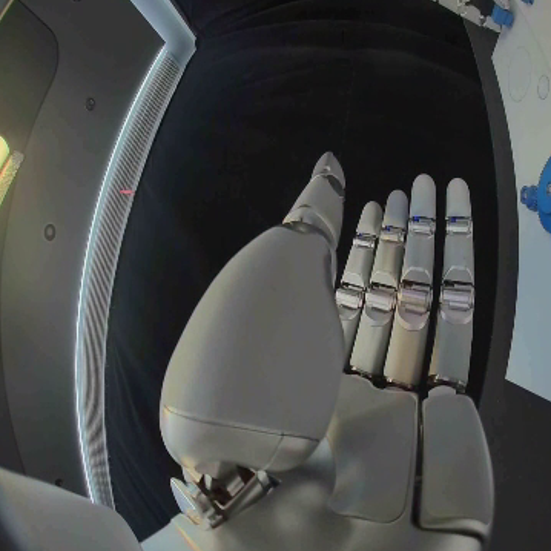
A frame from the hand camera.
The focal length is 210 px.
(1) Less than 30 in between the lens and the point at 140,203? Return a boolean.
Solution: False
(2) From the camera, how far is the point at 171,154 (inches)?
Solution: 37.7 in.
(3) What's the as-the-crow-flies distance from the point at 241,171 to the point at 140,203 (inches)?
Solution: 26.6 in.
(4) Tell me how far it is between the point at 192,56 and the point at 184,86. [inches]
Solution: 12.1 in.
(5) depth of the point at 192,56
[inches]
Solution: 44.2 in.
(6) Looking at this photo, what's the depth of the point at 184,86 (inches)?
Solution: 41.7 in.
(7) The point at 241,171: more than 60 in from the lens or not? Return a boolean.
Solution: False
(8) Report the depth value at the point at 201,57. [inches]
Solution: 42.1 in.
